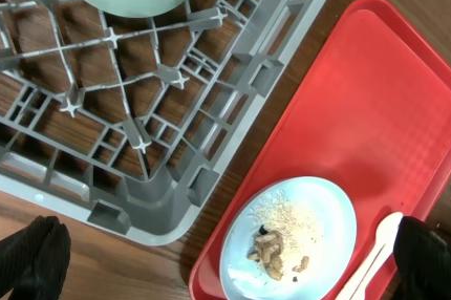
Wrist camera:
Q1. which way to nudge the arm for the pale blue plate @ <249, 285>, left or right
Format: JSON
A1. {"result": "right"}

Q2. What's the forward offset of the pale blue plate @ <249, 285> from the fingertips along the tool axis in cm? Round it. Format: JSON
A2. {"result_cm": 20}

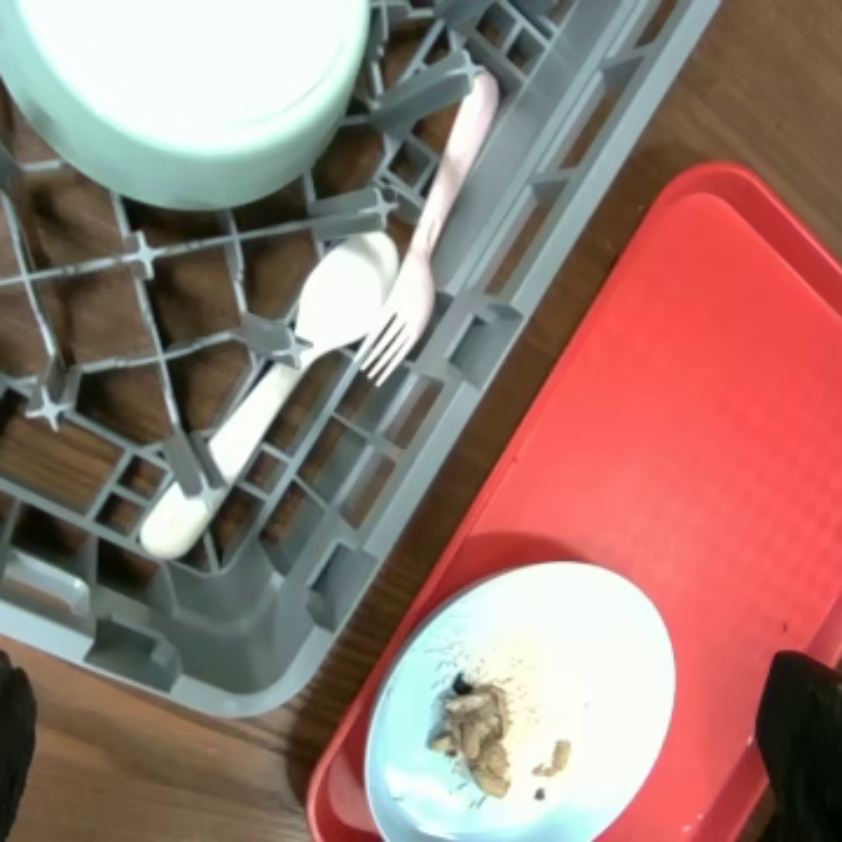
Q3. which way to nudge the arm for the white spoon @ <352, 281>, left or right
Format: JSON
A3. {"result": "left"}

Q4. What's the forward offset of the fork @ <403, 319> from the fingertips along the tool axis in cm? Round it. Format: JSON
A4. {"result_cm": 20}

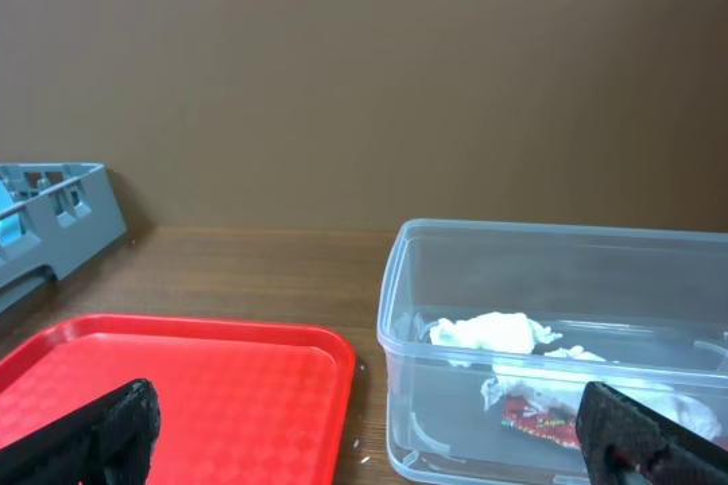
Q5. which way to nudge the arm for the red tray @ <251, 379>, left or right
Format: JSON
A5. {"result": "left"}

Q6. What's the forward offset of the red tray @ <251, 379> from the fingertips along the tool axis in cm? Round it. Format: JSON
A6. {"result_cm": 21}

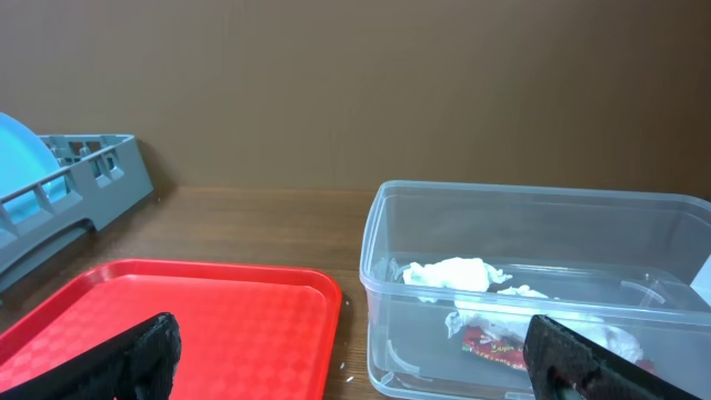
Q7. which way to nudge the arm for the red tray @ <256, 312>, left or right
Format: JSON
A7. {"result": "left"}

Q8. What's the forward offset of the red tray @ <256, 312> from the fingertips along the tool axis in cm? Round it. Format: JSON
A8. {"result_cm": 21}

